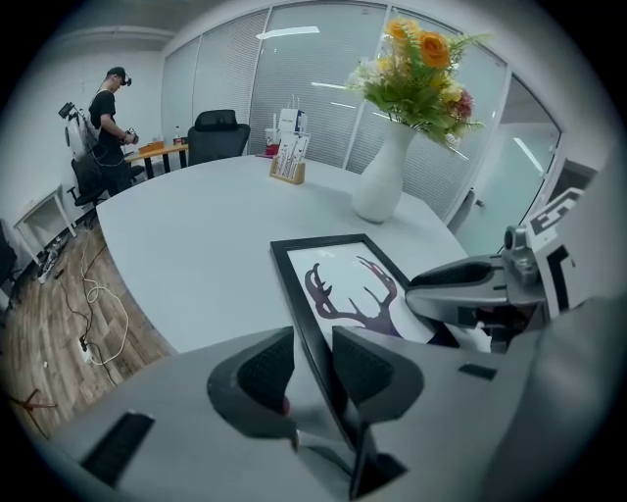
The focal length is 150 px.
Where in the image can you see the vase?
(381, 179)

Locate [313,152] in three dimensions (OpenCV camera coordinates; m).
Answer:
(0.010, -0.918, 1.208)

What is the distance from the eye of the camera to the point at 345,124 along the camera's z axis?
97.4cm

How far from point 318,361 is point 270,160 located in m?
0.802

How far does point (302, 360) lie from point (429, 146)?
1495 mm

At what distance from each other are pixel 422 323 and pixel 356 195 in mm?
261

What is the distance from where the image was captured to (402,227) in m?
0.333

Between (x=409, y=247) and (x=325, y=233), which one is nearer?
(x=325, y=233)

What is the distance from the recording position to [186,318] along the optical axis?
99 mm

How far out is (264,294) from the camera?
0.136 m

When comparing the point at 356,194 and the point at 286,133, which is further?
the point at 286,133

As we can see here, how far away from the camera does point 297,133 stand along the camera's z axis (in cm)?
34.9

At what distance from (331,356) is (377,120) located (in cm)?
143.8

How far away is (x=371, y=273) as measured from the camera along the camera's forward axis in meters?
0.176

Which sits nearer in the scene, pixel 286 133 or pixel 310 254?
pixel 310 254

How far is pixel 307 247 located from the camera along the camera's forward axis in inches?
7.25

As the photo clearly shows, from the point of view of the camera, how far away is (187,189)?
27.7 cm

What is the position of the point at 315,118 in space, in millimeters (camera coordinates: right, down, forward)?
(27, -1156, 1014)
